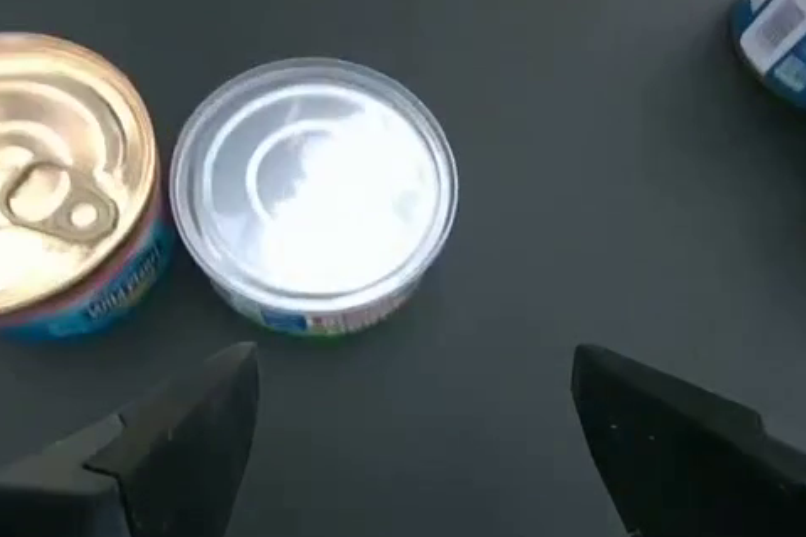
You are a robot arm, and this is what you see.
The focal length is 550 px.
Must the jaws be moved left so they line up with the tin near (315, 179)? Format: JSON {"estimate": true}
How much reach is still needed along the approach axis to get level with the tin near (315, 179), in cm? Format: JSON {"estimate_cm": 6.2}
